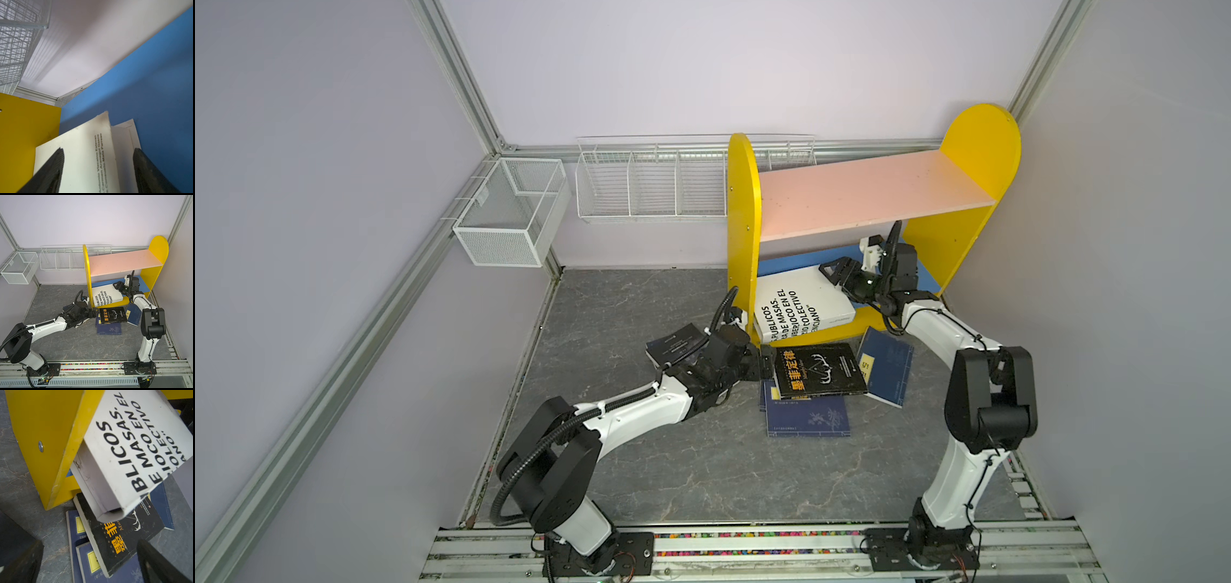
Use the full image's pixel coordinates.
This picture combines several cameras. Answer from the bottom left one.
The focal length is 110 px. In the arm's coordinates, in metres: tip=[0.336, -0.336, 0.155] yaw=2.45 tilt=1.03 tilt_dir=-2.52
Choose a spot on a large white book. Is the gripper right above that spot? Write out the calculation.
Large white book: pixel (132, 448)
Going straight down, the gripper lands at: (57, 548)
Offset right in the picture ≈ 0.025 m
Offset up in the picture ≈ 0.075 m
Picture right, in the arm's axes = (cos(yaw), sin(yaw)) = (cos(2.45), sin(2.45)) = (-0.770, 0.638)
Picture up, in the arm's axes = (-sin(yaw), cos(yaw)) = (-0.638, -0.770)
Move = offset right × picture right + offset up × picture up = 0.025 × (-0.770, 0.638) + 0.075 × (-0.638, -0.770) = (-0.067, -0.042) m
New position = tip + move = (0.336, -0.336) + (-0.067, -0.042) = (0.269, -0.378) m
Length of the move = √((-0.067)² + (-0.042)²) = 0.079 m
Lined up (within 0.02 m)? 0.079 ≥ 0.02, so no
